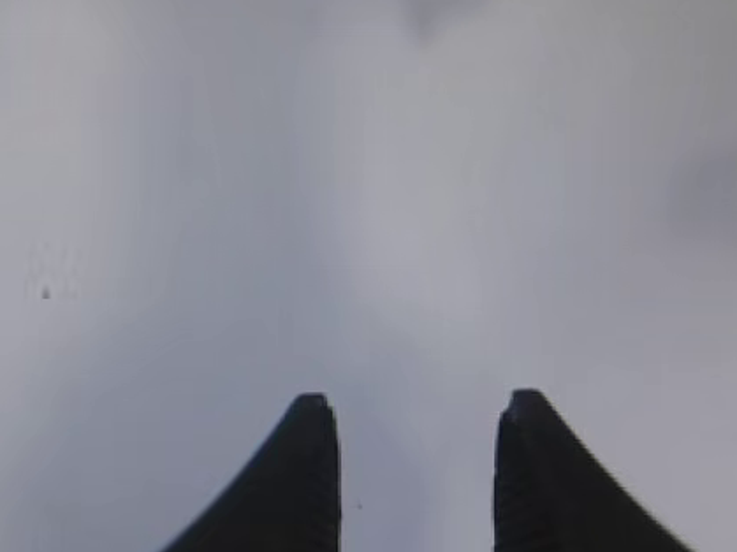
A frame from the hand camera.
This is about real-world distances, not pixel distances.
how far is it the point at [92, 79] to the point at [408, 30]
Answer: ~8.5cm
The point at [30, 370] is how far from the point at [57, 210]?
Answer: ~4.8cm
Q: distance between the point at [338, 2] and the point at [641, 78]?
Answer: ~8.6cm
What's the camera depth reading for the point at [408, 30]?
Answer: ~23.0cm
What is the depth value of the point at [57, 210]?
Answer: ~24.2cm
